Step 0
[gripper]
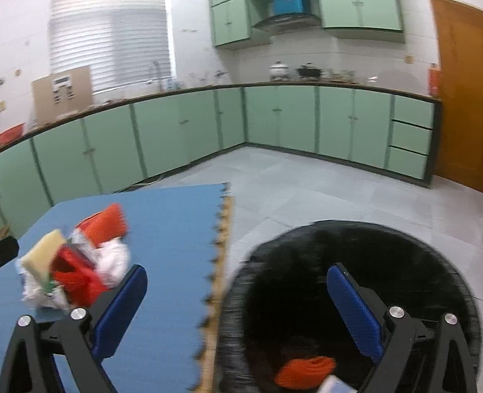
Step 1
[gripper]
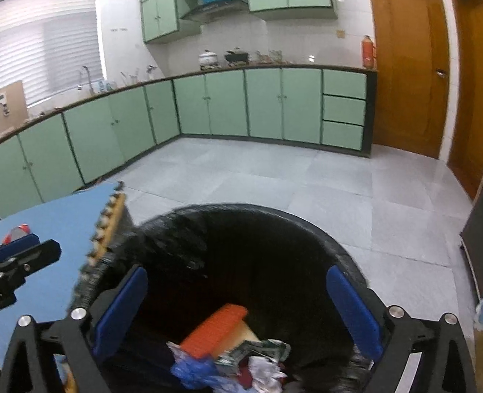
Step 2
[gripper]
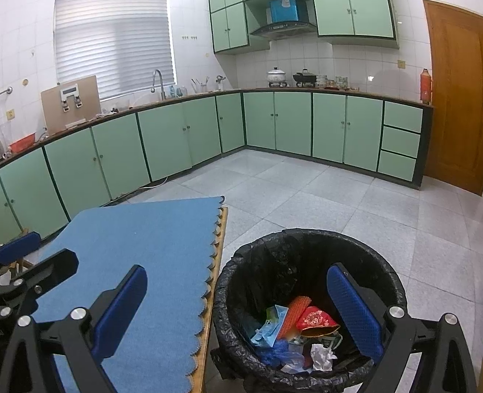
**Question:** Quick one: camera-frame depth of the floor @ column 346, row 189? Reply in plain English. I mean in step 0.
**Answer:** Along the camera's viewing axis, the floor @ column 346, row 189 is 5 ft out.

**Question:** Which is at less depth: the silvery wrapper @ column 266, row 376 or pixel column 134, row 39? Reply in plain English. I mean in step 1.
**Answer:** Between the silvery wrapper @ column 266, row 376 and pixel column 134, row 39, the one that comes first in depth is the silvery wrapper @ column 266, row 376.

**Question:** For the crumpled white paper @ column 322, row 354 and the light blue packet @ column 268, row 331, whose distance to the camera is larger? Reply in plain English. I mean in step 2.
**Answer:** Between the crumpled white paper @ column 322, row 354 and the light blue packet @ column 268, row 331, the one lying at greater depth is the light blue packet.

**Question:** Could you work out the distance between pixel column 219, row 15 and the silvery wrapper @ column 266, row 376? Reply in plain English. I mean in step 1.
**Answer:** Pixel column 219, row 15 and the silvery wrapper @ column 266, row 376 are 10 ft apart.

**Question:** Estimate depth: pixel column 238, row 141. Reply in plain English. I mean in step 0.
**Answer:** Pixel column 238, row 141 appears at a camera distance of 9 ft.

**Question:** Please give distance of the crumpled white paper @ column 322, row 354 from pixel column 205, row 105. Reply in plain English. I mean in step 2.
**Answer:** As the crow flies, the crumpled white paper @ column 322, row 354 to pixel column 205, row 105 is 8 ft.

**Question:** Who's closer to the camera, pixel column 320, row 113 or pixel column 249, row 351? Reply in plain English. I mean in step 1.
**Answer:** Between pixel column 320, row 113 and pixel column 249, row 351, the one closer to the camera is pixel column 249, row 351.

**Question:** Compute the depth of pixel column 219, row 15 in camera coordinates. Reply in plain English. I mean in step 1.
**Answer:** Pixel column 219, row 15 appears at a camera distance of 6 ft.

